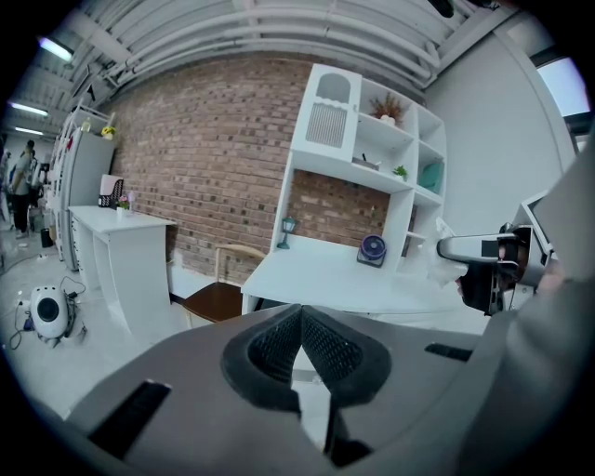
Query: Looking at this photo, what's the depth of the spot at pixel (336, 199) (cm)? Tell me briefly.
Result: The spot at pixel (336, 199) is at a depth of 94.7 centimeters.
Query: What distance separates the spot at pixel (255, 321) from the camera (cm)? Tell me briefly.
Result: The estimated depth of the spot at pixel (255, 321) from the camera is 8.2 centimeters.
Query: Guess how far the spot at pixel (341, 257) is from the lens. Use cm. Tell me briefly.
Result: Along the camera's viewing axis, the spot at pixel (341, 257) is 90.2 centimeters out.
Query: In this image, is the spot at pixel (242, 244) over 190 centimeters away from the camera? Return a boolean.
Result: False
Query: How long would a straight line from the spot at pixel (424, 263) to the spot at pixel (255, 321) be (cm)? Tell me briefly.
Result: The spot at pixel (424, 263) and the spot at pixel (255, 321) are 109.9 centimeters apart.
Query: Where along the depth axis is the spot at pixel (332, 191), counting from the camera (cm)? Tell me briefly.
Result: In this image, the depth of the spot at pixel (332, 191) is roughly 93.7 centimeters.
